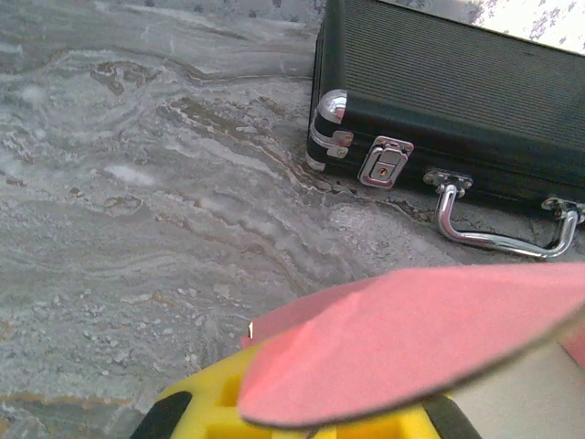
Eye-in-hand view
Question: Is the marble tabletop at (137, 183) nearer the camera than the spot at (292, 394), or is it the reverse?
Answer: the spot at (292, 394)

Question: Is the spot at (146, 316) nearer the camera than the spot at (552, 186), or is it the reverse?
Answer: the spot at (146, 316)

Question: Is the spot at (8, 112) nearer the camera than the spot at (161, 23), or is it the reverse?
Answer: the spot at (8, 112)

